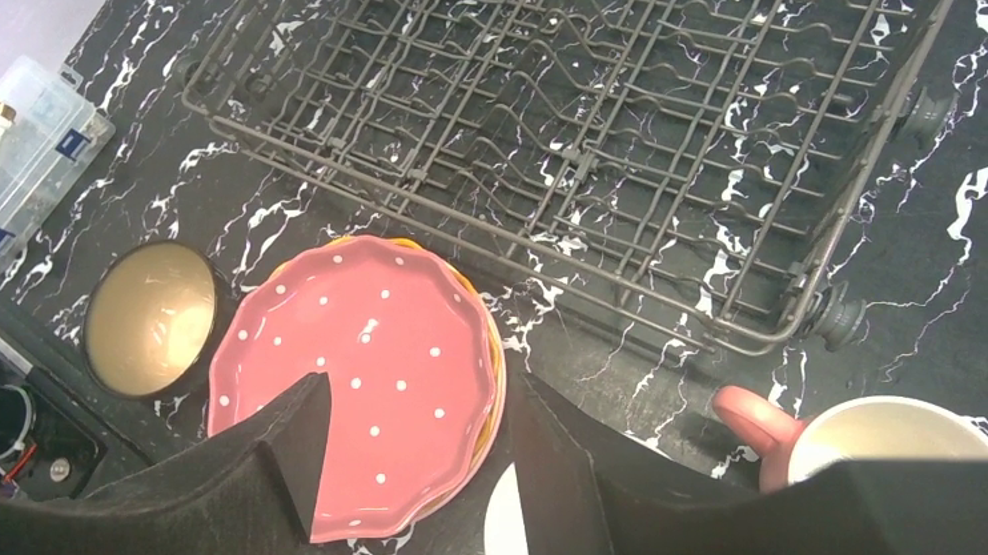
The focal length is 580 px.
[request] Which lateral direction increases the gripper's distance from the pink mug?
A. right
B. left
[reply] B. left
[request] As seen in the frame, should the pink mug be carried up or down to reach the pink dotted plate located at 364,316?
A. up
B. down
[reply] A. up
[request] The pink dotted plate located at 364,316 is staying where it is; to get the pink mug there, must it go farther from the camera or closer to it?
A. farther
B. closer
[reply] A. farther
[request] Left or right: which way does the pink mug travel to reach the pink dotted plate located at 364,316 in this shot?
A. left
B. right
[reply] A. left
